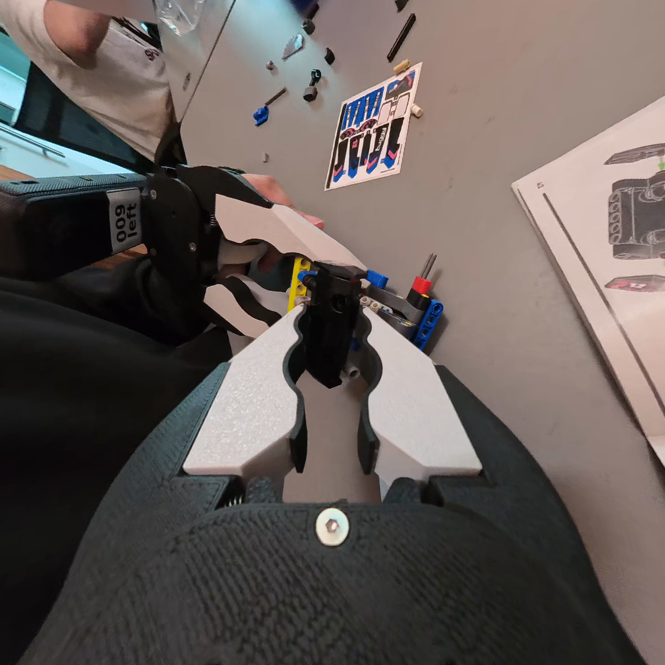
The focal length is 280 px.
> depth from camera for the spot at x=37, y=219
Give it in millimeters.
127 millimeters
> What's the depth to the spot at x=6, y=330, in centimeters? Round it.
24 centimeters
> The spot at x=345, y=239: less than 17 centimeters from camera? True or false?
False
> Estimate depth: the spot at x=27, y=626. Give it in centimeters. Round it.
18 centimeters
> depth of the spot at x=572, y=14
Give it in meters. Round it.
0.15 meters
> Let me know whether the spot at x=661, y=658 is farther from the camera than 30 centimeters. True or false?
False
